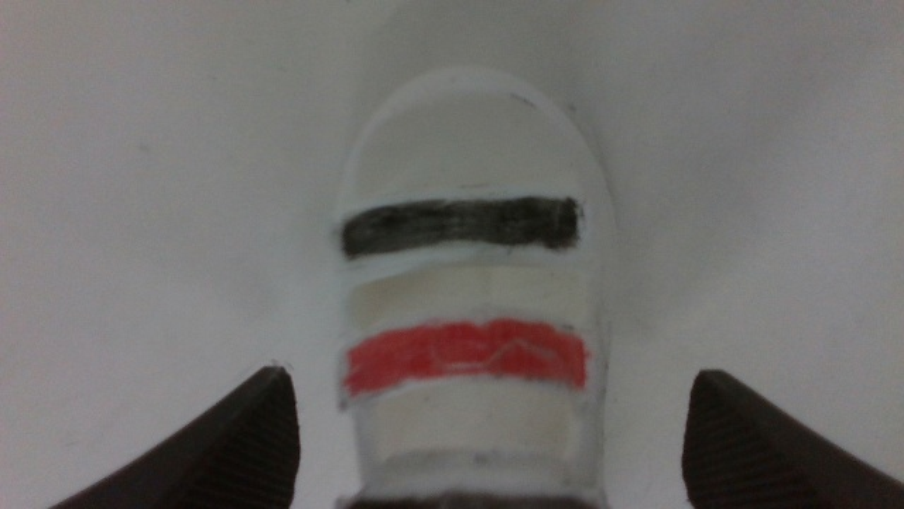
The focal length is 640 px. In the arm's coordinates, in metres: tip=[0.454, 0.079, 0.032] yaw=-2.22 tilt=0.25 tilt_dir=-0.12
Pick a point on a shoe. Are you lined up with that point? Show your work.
Shoe: pixel (466, 225)
Going straight down, the gripper lands at: (487, 423)
Error right in the image ≈ -0.004 m
Error up in the image ≈ 0.037 m
Image right, in the arm's axes = (cos(yaw), sin(yaw)) = (cos(-2.22), sin(-2.22)) = (-0.605, -0.797)
Image up, in the arm's axes = (-sin(yaw), cos(yaw)) = (0.797, -0.605)
Move = error right * image right + error up * image up = -0.004 * (-0.605, -0.797) + 0.037 * (0.797, -0.605) = (0.032, -0.019) m
Goal = tip + move = (0.454, 0.079) + (0.032, -0.019) = (0.486, 0.060) m
Length of the move = sqrt(0.032^2 + (-0.019)^2) = 0.037 m
Lined up (within 0.02 m)? 0.037 >= 0.02, so no
